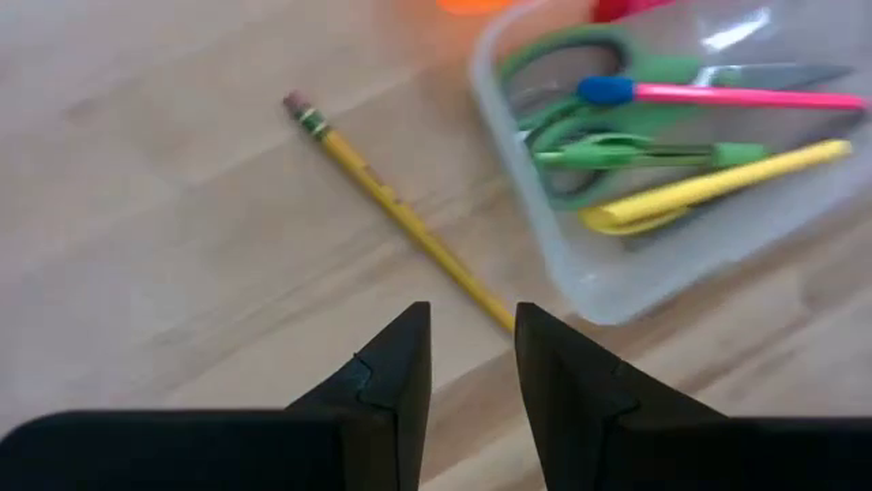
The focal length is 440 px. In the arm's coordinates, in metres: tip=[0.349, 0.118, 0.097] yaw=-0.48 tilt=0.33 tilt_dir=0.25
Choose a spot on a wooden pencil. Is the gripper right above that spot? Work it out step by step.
Wooden pencil: at (397, 212)
Going straight down, the gripper lands at: (410, 265)
Offset right in the picture ~ -0.006 m
Offset up in the picture ~ 0.025 m
Picture right, in the arm's axes = (cos(yaw), sin(yaw)) = (cos(-0.48), sin(-0.48)) = (0.887, -0.462)
Picture up, in the arm's axes = (-sin(yaw), cos(yaw)) = (0.462, 0.887)
Move = offset right * picture right + offset up * picture up = -0.006 * (0.887, -0.462) + 0.025 * (0.462, 0.887) = (0.006, 0.025) m
New position = tip + move = (0.349, 0.118) + (0.006, 0.025) = (0.355, 0.143) m
Length of the move = sqrt(0.006**2 + 0.025**2) = 0.026 m
Lined up (within 0.02 m)? 0.026 >= 0.02, so no
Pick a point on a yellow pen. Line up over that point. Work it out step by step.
Yellow pen: at (715, 184)
Going straight down, the gripper lands at: (410, 265)
Offset right in the picture ~ 0.143 m
Offset up in the picture ~ 0.037 m
Picture right, in the arm's axes = (cos(yaw), sin(yaw)) = (cos(-0.48), sin(-0.48)) = (0.887, -0.462)
Picture up, in the arm's axes = (-sin(yaw), cos(yaw)) = (0.462, 0.887)
Move = offset right * picture right + offset up * picture up = 0.143 * (0.887, -0.462) + 0.037 * (0.462, 0.887) = (0.144, -0.033) m
New position = tip + move = (0.349, 0.118) + (0.144, -0.033) = (0.493, 0.085) m
Length of the move = sqrt(0.144**2 + (-0.033)**2) = 0.148 m
Lined up to begin with (within 0.02 m)? 0.148 >= 0.02, so no
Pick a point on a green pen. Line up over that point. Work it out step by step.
Green pen: at (641, 154)
Going straight down, the gripper lands at: (410, 265)
Offset right in the picture ~ 0.101 m
Offset up in the picture ~ 0.050 m
Picture right, in the arm's axes = (cos(yaw), sin(yaw)) = (cos(-0.48), sin(-0.48)) = (0.887, -0.462)
Picture up, in the arm's axes = (-sin(yaw), cos(yaw)) = (0.462, 0.887)
Move = offset right * picture right + offset up * picture up = 0.101 * (0.887, -0.462) + 0.050 * (0.462, 0.887) = (0.113, -0.002) m
New position = tip + move = (0.349, 0.118) + (0.113, -0.002) = (0.462, 0.116) m
Length of the move = sqrt(0.113**2 + (-0.002)**2) = 0.113 m
Lined up to begin with (within 0.02 m)? 0.113 >= 0.02, so no
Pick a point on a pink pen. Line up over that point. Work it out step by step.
Pink pen: at (721, 94)
Going straight down, the gripper lands at: (410, 265)
Offset right in the picture ~ 0.137 m
Offset up in the picture ~ 0.077 m
Picture right, in the arm's axes = (cos(yaw), sin(yaw)) = (cos(-0.48), sin(-0.48)) = (0.887, -0.462)
Picture up, in the arm's axes = (-sin(yaw), cos(yaw)) = (0.462, 0.887)
Move = offset right * picture right + offset up * picture up = 0.137 * (0.887, -0.462) + 0.077 * (0.462, 0.887) = (0.157, 0.005) m
New position = tip + move = (0.349, 0.118) + (0.157, 0.005) = (0.506, 0.123) m
Length of the move = sqrt(0.157**2 + 0.005**2) = 0.157 m
Lined up to begin with (within 0.02 m)? 0.157 >= 0.02, so no
